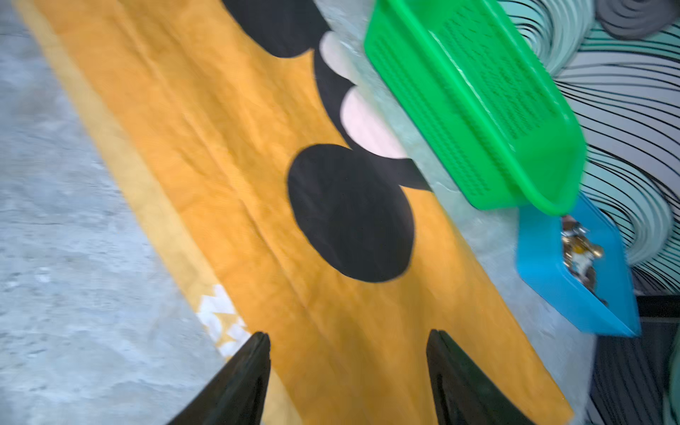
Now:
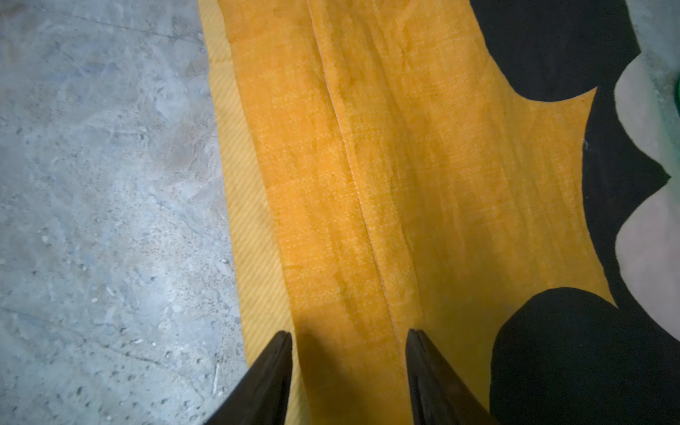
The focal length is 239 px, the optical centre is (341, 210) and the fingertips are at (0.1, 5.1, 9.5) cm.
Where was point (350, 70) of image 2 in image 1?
[158, 45]
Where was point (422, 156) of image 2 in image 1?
[223, 92]
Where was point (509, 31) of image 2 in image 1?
[255, 22]
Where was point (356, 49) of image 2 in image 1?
[156, 34]
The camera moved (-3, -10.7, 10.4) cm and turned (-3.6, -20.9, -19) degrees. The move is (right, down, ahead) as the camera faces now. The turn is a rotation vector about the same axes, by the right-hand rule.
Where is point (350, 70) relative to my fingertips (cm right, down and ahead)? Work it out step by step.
Same point in image 1: (158, 45)
Lens distortion: small, but non-square pixels can throw off triangulation
Estimated depth ≈ 11.6 cm
Right of the camera ≈ 0.4 cm
Down from the camera ≈ -6.4 cm
Offset = (right, down, depth) − fingertips = (0.4, -6.4, 11.6) − (0.1, 5.1, 9.5) = (0.3, -11.5, 2.1) cm
Would closing now pinch that exact spot? no
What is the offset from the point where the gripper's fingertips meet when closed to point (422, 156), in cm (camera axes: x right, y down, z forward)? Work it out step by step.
Same point in image 1: (223, 92)
Lens distortion: small, but non-square pixels can throw off triangulation
Estimated depth ≈ 12.2 cm
Right of the camera ≈ 4.1 cm
Down from the camera ≈ -2.6 cm
Offset = (right, down, depth) − fingertips = (4.1, -2.6, 12.2) − (0.1, 5.1, 9.5) = (4.0, -7.7, 2.7) cm
Would closing now pinch that exact spot? no
